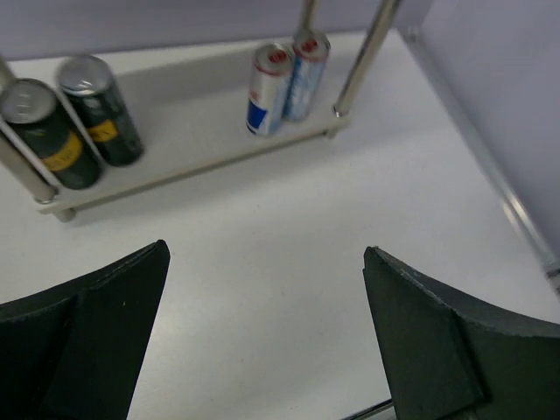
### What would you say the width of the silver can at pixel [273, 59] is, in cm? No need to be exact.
I'd estimate 5 centimeters.

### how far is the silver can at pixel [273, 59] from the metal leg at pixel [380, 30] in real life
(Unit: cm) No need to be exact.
I get 14 centimeters.

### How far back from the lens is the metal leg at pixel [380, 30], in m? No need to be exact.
Roughly 0.44 meters from the viewpoint.

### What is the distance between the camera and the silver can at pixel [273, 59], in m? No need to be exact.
About 0.43 meters.

